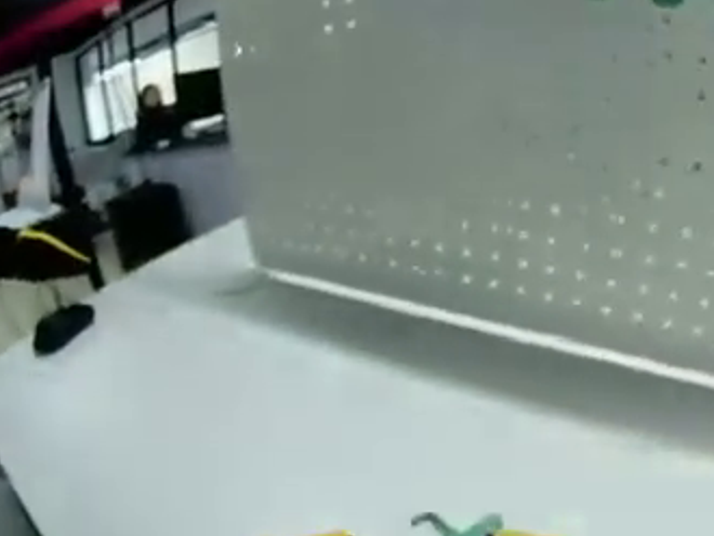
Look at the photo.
Q: Estimate how far the spot at pixel (368, 169) lies from the spot at pixel (130, 251) in the physical scene. Report lengths in mm. Roughly is fine. Tell me briefly.
A: Straight line: 2618 millimeters.
Q: How far into the scene is the spot at pixel (403, 154), counting from the camera (mm)? Roughly is fine. Tell me briefly.
A: Somewhere near 392 millimeters.
Q: What's the additional depth of the spot at pixel (130, 251) compared with the spot at pixel (232, 245) (mm)? Roughly is fine. Tell me briefly.
A: By about 1909 millimeters.
Q: How far away from the viewer does the spot at pixel (291, 277) sit (mm)? Roughly is fine. Tell me briefly.
A: Maybe 554 millimeters.
Q: How far is the spot at pixel (695, 238) away from the spot at pixel (403, 154) (mm)? Roughly is fine. Tell me briefly.
A: Straight line: 249 millimeters.
